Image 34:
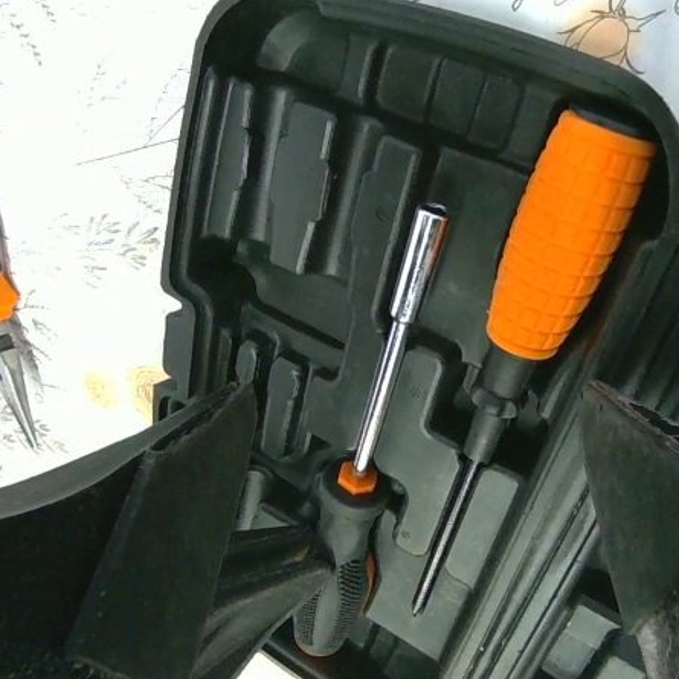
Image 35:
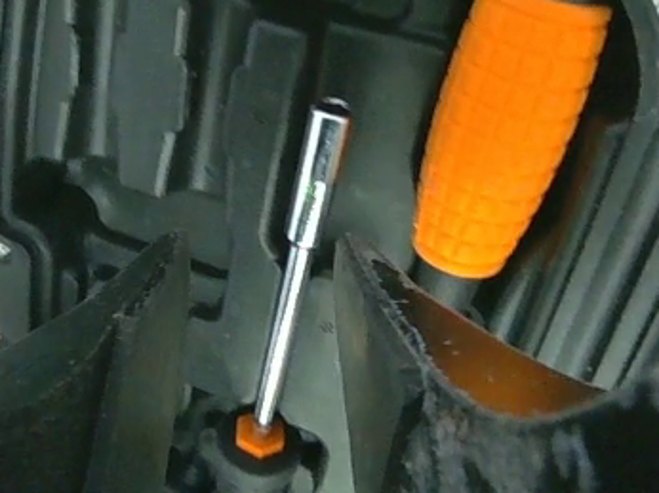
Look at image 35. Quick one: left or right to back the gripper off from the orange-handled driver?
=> left
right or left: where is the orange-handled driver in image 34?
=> right
